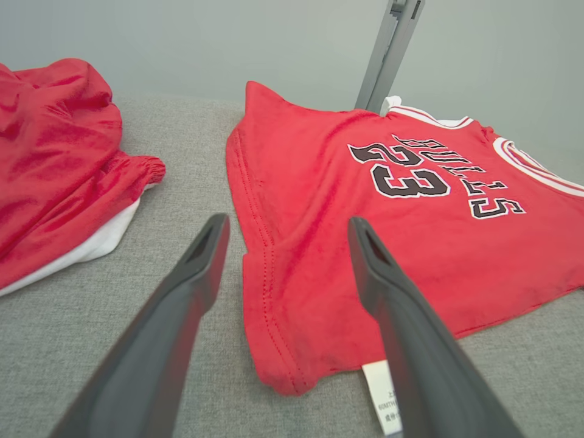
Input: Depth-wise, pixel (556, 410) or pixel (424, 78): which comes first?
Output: pixel (556, 410)
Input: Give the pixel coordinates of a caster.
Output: not found
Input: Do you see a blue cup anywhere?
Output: no
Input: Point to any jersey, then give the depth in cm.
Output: (406, 255), 21 centimetres
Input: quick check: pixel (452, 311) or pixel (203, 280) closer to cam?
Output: pixel (203, 280)
